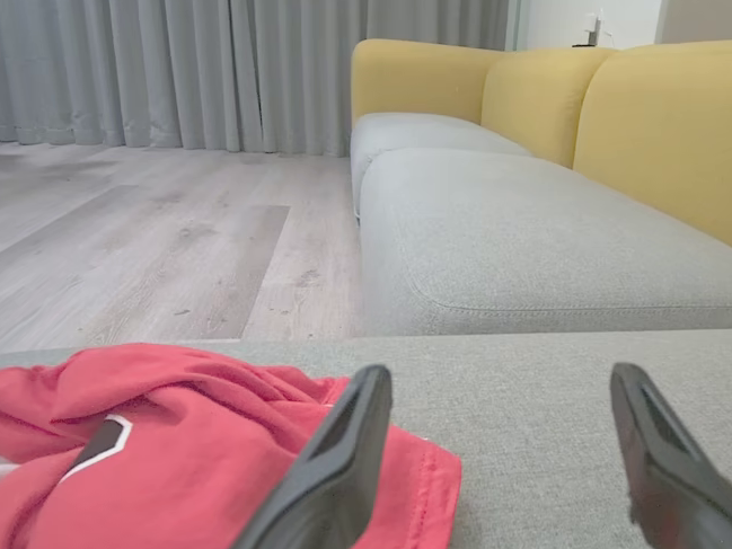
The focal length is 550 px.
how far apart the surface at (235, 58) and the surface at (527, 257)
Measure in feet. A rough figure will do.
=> 11
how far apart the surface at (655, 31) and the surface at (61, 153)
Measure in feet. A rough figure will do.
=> 10
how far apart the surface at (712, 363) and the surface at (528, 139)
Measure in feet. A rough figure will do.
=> 6
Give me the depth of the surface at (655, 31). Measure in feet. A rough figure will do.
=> 6
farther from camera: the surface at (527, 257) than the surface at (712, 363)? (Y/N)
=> Y
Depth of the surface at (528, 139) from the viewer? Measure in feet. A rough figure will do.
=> 6
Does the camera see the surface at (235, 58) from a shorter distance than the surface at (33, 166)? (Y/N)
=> N
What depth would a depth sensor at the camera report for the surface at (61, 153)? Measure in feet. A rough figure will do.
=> 11
